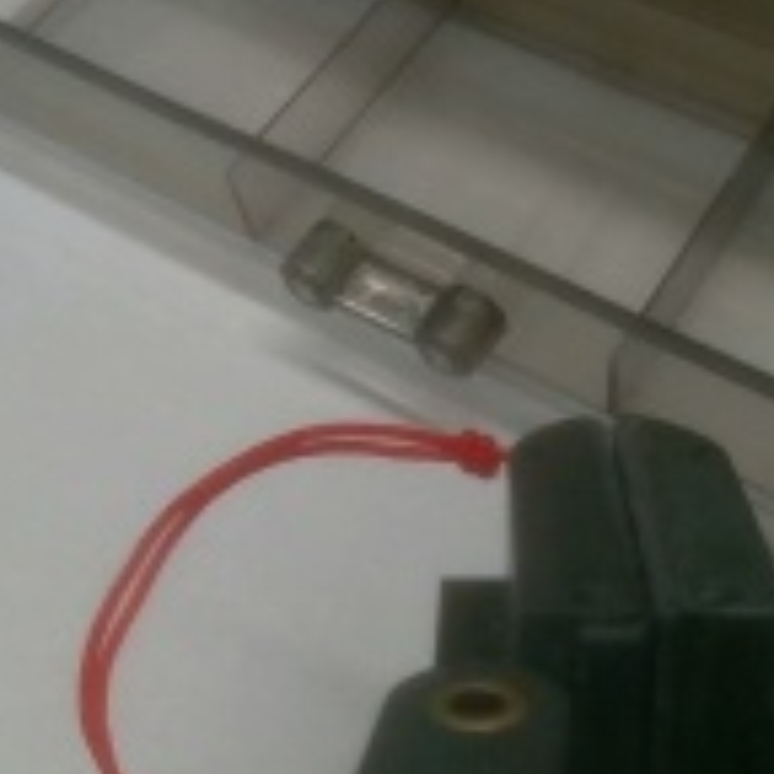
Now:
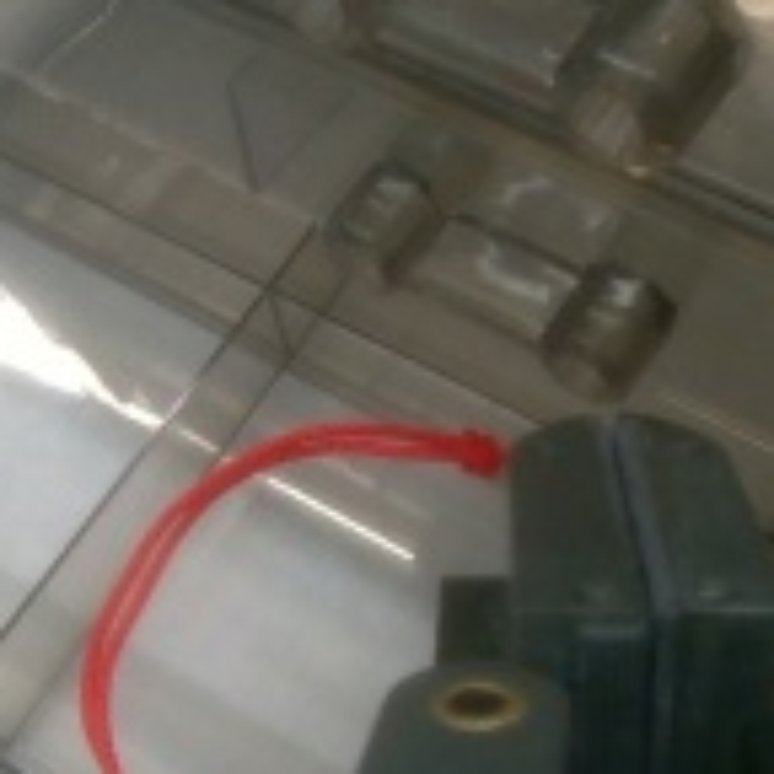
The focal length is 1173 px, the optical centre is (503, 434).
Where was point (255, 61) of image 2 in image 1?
out of view
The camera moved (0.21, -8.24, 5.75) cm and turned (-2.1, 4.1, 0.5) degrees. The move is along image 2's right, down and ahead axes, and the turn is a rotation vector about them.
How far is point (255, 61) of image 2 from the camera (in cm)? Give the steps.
Same point in image 1: out of view, so can't triangulate
Depth by eye ≈ 11.7 cm
